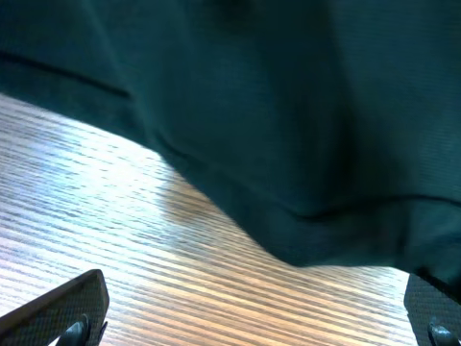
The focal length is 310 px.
In your own frame, how far and which ways do you need to move to touch the garment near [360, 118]?
=> 2.6 cm right, 5.0 cm up and 0.8 cm forward.
